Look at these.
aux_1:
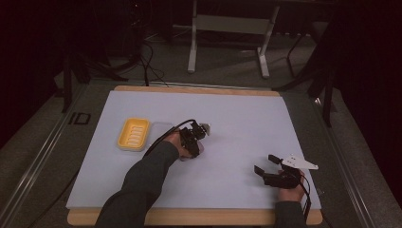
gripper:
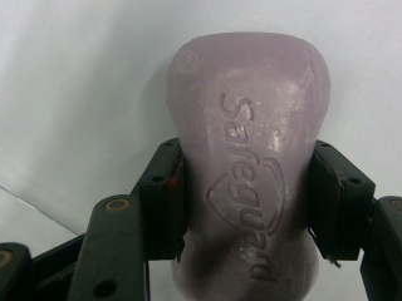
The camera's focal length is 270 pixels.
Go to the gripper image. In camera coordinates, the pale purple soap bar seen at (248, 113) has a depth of 67 millimeters.
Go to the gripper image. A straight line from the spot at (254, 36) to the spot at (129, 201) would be 54 millimeters long.
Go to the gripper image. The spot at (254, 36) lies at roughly 72 millimeters from the camera.
